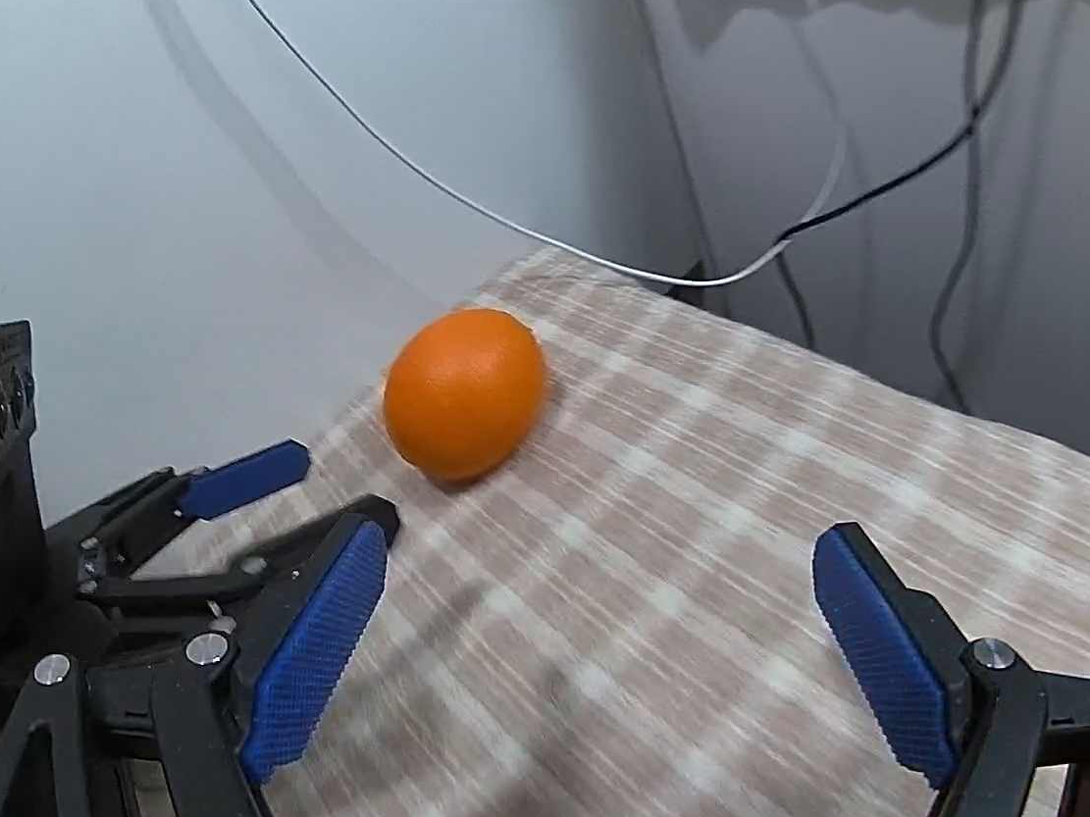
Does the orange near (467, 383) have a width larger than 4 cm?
Yes.
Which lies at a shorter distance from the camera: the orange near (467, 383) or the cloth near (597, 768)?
cloth
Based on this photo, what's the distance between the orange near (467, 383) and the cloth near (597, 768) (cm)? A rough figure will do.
14
